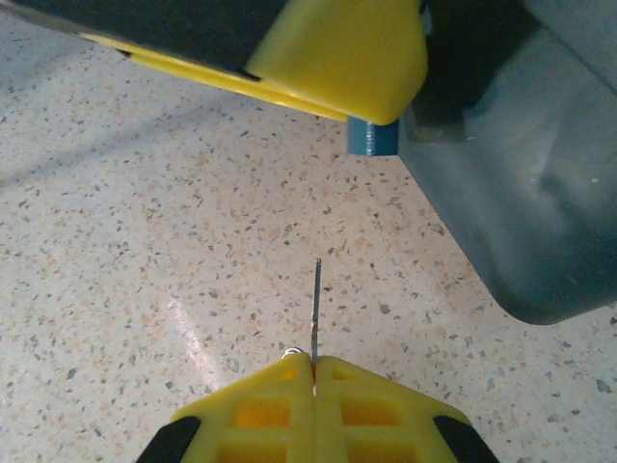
Q1. Tell me the distance between the spot at column 57, row 185 and the small blue stub at pixel column 371, row 135. Give it in m. Round it. Format: JSON
A1. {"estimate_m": 0.19}

Q2. Tell which is farther away: the small blue stub at pixel column 371, row 135 or the spot at column 214, row 210. Format: JSON
A2. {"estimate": "spot at column 214, row 210"}

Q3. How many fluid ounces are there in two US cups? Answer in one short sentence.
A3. Two US cups hold 16 US fluid ounces.

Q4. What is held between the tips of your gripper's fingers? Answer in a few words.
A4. A thin metal piece

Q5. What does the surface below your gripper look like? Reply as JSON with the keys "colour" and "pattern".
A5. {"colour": "beige", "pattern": "speckled"}

Q6. How far into the scene is the spot at column 269, row 255, counting from the camera? Give it in m. Round it. Format: JSON
A6. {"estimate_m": 0.16}

Q7. From the camera's point of view, is the spot at column 496, row 443 or the spot at column 150, row 359 farther away? Format: JSON
A7. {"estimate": "spot at column 150, row 359"}

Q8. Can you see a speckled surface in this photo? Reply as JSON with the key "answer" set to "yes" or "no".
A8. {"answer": "yes"}

